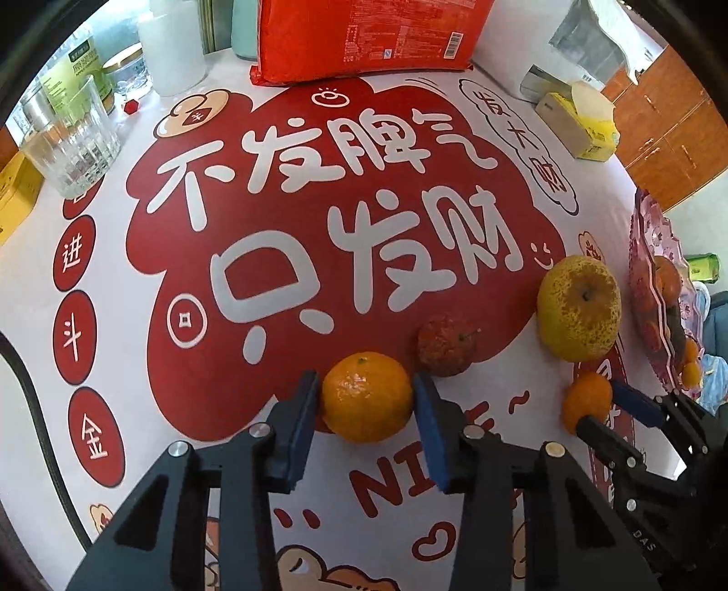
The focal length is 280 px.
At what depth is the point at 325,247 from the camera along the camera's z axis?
0.16m

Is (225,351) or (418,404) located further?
(225,351)

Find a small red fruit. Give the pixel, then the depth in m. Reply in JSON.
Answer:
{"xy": [448, 346], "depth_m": 0.127}

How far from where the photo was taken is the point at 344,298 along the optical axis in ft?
0.49

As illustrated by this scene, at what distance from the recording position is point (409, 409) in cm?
11.0

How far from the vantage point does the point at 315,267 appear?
151 millimetres

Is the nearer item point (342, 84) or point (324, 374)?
point (324, 374)

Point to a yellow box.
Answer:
(14, 191)

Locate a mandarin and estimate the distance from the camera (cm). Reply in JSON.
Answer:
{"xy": [366, 397], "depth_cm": 10.3}

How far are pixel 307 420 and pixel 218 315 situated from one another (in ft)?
0.26

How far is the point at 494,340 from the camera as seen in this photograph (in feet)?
0.53

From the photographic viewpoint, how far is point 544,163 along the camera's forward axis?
23.4 centimetres

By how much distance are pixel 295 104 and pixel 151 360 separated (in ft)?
0.72

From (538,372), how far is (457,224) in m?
0.12

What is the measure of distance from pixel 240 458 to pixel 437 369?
9.9cm

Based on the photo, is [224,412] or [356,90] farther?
[356,90]

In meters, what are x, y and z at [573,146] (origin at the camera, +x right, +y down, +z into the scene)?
(0.291, -0.224, 0.254)

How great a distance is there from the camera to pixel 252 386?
12.9 cm

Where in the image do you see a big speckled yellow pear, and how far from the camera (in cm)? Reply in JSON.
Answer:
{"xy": [579, 308], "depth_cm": 12.9}

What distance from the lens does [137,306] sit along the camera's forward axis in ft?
0.41

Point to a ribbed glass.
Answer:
(73, 141)

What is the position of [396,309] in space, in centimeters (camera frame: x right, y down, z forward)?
(1.9, 0.1, 15.4)
